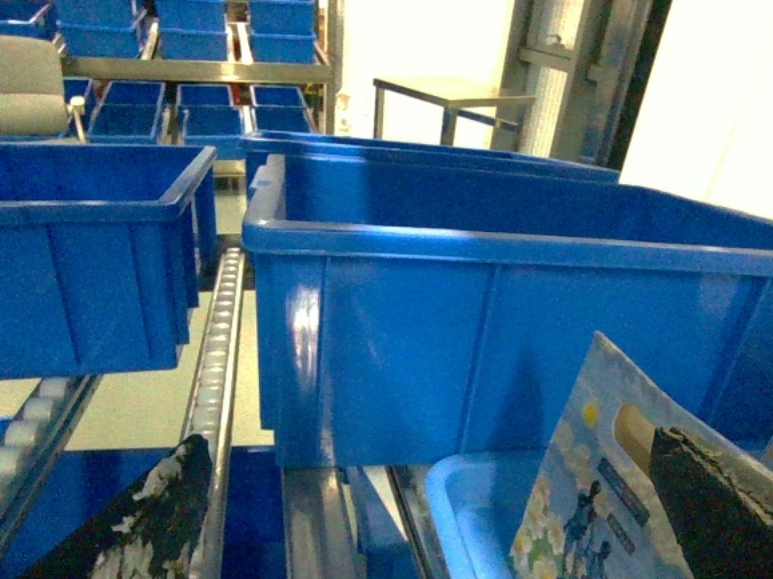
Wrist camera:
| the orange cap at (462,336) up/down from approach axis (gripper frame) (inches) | No orange cap in this image |
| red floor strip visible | NO |
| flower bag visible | YES |
